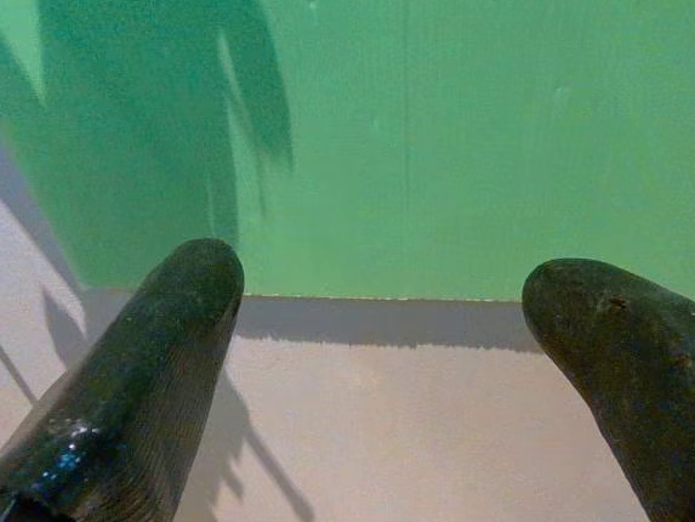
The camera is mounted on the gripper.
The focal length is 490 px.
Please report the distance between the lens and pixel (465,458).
The camera is 31.2 cm from pixel (465,458).
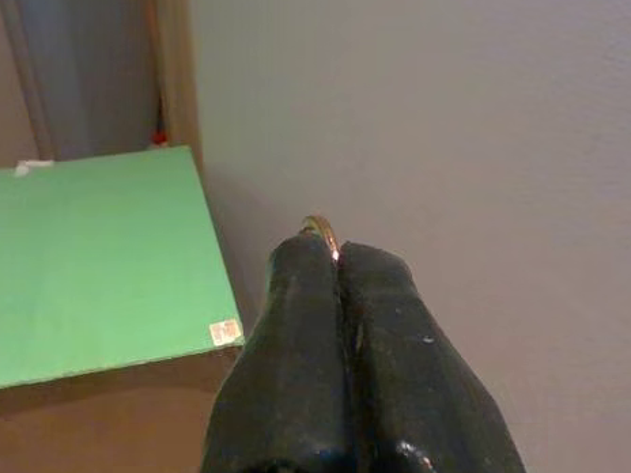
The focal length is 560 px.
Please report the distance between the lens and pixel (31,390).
The camera is 41.3 cm from pixel (31,390).
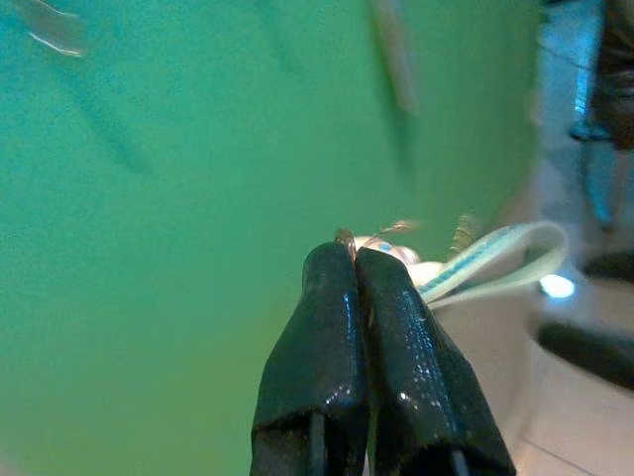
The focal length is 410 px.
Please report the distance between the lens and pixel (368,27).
The camera is 24.7 cm from pixel (368,27).
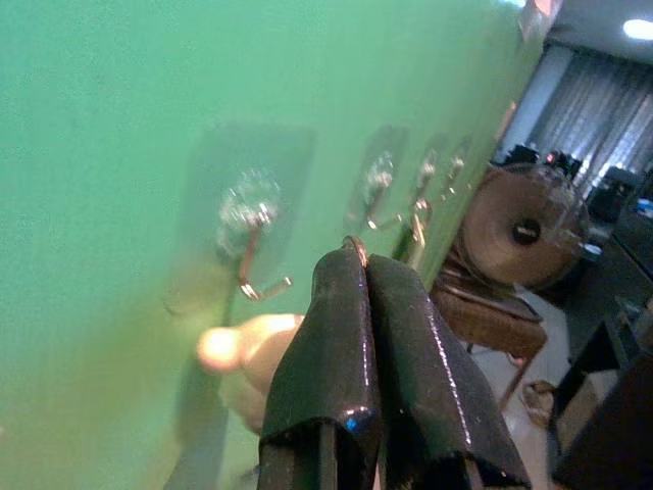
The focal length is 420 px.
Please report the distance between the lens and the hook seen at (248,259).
The camera is 12.4 cm from the hook seen at (248,259).
